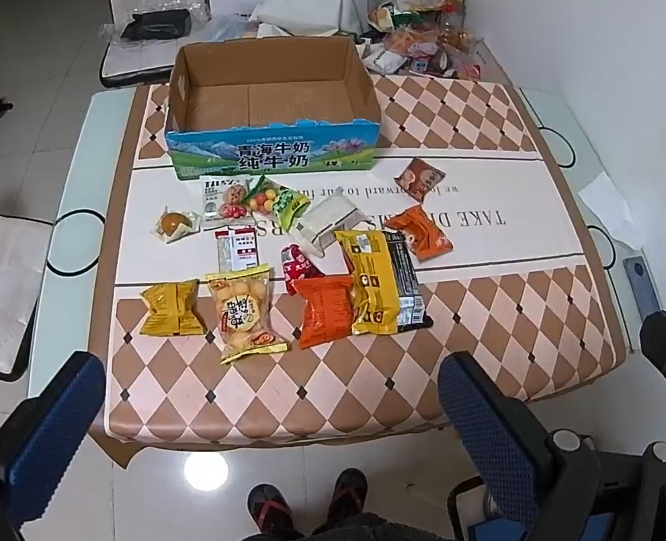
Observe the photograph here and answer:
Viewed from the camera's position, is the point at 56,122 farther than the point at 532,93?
Yes

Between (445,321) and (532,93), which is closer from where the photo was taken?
(445,321)

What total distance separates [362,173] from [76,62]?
174.9cm

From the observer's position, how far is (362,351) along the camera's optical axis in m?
0.533

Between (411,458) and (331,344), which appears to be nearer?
(331,344)

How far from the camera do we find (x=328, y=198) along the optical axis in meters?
0.600

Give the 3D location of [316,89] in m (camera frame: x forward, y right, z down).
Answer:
(0.682, -0.023, -0.325)

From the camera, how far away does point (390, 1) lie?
1142 millimetres

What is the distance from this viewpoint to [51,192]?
126.6cm

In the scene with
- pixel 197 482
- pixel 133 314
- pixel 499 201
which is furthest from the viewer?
pixel 197 482

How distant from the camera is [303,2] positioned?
1048mm

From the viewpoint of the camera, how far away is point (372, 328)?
536 mm

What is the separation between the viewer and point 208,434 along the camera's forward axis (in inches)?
18.25

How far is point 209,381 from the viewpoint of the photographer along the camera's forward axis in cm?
49.0

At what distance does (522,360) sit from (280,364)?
0.349m

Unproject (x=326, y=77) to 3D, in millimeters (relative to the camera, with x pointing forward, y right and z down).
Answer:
(694, -4, -355)

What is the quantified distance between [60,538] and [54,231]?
1.030 m

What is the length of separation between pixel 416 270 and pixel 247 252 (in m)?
0.244

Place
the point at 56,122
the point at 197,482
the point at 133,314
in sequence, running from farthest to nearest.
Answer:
the point at 56,122, the point at 197,482, the point at 133,314

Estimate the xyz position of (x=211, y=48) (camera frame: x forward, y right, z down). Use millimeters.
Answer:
(577, -192, -366)

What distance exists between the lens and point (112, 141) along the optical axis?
0.590 m

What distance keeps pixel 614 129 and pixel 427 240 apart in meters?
0.631

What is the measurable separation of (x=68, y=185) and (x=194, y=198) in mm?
230
